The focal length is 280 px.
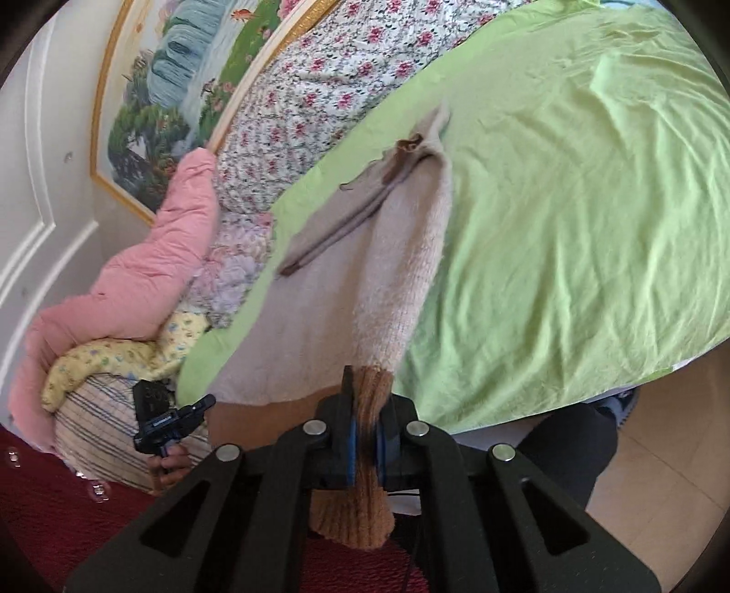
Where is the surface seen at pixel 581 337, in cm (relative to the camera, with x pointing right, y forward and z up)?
(11.1, 11.0, -1.8)

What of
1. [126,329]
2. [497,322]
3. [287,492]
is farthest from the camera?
[126,329]

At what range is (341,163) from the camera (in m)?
0.69

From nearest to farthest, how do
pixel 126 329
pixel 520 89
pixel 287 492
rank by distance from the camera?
pixel 287 492, pixel 520 89, pixel 126 329

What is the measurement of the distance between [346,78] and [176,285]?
0.79 meters

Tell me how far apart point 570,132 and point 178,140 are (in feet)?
4.68

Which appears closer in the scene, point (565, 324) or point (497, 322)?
point (565, 324)

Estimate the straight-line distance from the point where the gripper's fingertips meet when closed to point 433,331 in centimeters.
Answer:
6.1

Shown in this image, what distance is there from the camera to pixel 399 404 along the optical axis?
9.4cm

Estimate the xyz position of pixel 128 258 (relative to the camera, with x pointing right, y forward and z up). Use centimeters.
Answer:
(-80.7, 71.7, 15.3)

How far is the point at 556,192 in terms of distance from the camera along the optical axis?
126 millimetres

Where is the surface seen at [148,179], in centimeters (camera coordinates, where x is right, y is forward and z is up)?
(-118.1, 110.8, 68.1)

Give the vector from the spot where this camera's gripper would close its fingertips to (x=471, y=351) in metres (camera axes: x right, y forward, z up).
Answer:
(0.062, 0.025, 0.008)

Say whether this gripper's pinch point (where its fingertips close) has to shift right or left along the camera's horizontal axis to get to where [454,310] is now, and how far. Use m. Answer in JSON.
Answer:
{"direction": "right", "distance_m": 0.053}

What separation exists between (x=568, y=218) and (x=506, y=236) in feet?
0.13

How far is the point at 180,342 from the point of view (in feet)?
2.43

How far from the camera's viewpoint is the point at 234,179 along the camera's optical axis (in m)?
0.84

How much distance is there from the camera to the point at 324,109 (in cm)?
61.8

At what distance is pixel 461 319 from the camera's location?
157 mm

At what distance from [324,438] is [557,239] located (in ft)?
0.46

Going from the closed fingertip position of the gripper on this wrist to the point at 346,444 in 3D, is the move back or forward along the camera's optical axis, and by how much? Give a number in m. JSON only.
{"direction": "back", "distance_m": 0.055}

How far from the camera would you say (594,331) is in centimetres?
10.5

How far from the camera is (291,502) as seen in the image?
49mm

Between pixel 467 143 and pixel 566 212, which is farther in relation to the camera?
pixel 467 143

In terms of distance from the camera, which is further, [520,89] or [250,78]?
[250,78]

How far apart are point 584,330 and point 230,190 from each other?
1.06 meters

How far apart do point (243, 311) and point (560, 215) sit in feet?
2.53
